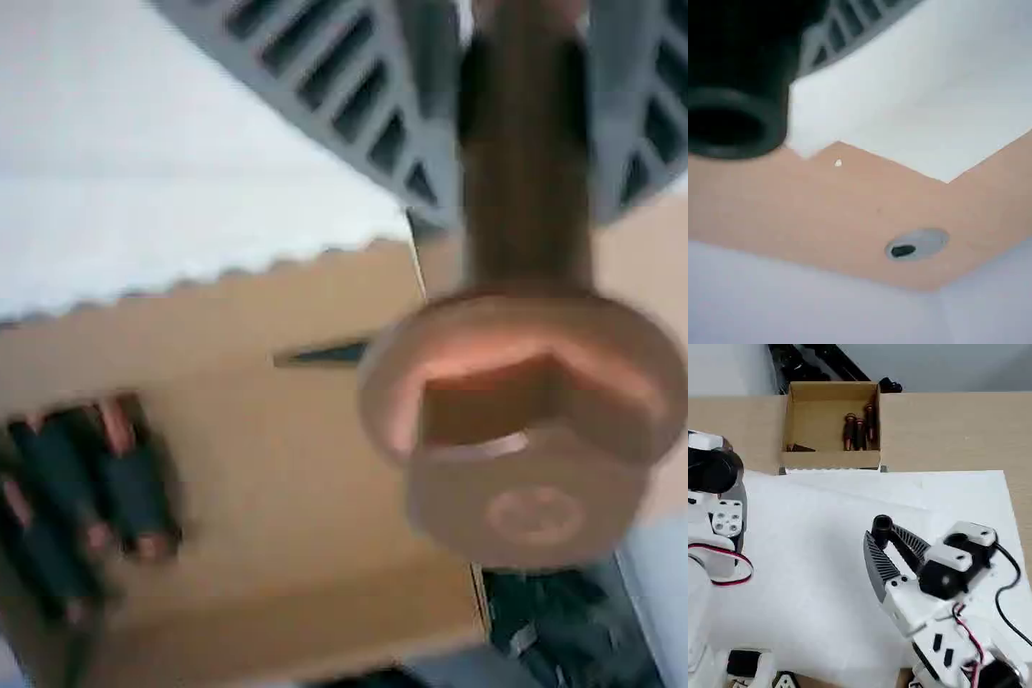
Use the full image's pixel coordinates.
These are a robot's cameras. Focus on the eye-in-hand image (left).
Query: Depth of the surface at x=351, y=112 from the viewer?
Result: Close to 7.3 cm.
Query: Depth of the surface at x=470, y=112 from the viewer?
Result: Close to 7.6 cm.
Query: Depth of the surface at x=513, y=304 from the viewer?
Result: Close to 5.7 cm.
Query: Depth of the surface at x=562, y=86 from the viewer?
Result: Close to 7.5 cm.
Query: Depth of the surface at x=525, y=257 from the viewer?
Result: Close to 6.4 cm.
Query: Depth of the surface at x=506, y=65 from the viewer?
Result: Close to 7.6 cm.
